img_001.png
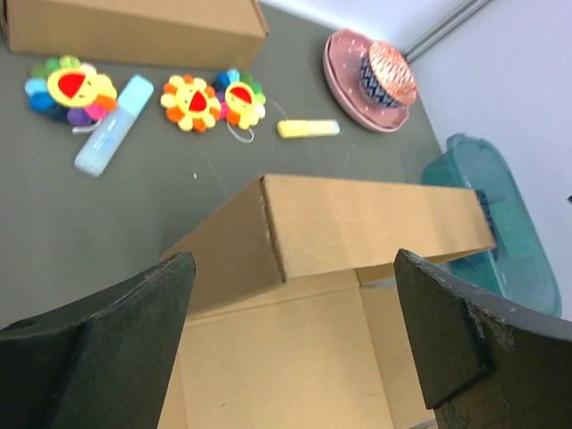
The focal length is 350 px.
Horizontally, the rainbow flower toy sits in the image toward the left.
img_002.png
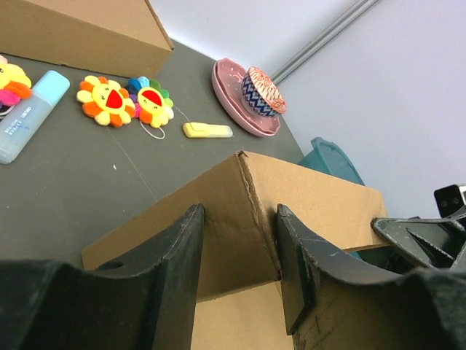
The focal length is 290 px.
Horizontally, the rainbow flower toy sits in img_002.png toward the left.
